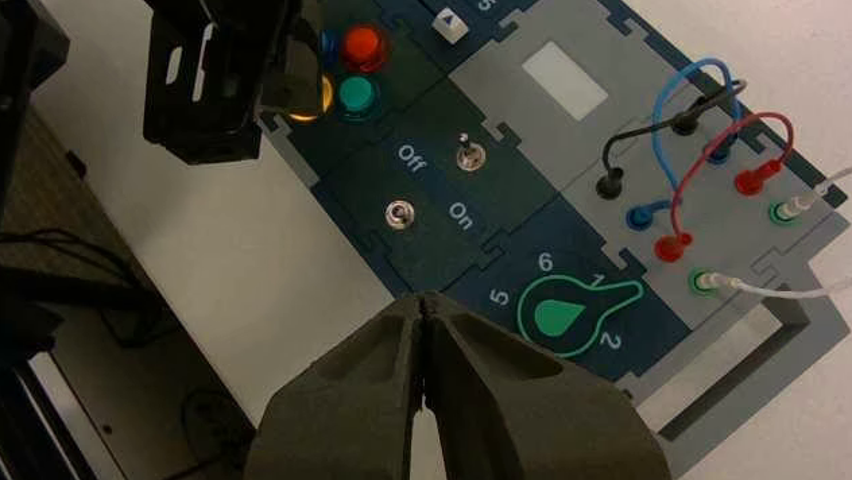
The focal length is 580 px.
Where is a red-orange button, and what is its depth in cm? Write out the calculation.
Pixel: (361, 50)
Edges: (363, 26), (363, 72)
Size in pixels = 72 - 26 = 46 px
Physical size ~ 2.9 cm
Depth = focal length * physical size / size in pixels = 580 * 2.9 / 46 = 36.6 cm
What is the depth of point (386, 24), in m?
0.37
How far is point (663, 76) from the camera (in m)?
0.33
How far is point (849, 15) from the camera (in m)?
0.41
